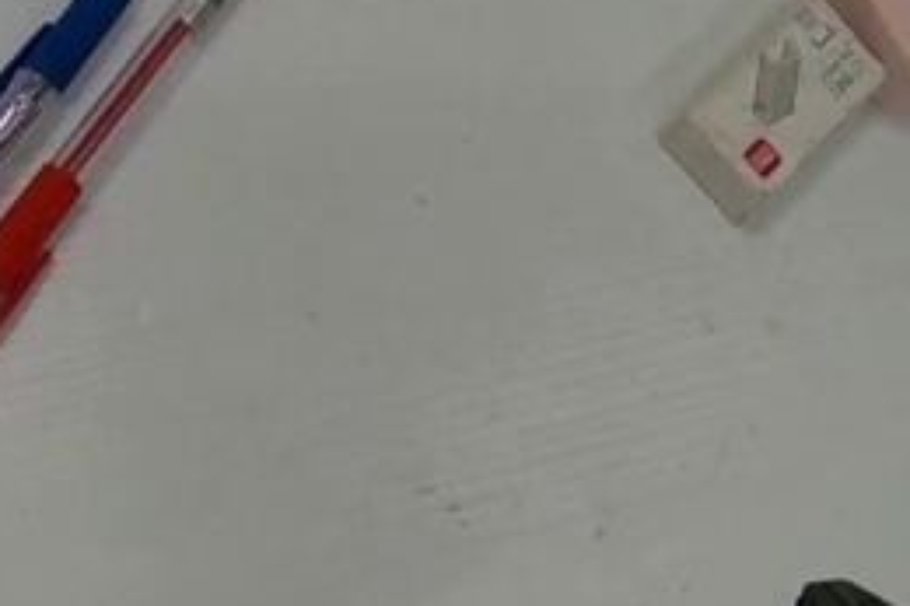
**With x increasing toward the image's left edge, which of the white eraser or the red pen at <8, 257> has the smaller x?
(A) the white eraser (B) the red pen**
(A) the white eraser

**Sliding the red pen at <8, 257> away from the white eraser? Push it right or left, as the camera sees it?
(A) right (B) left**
(B) left

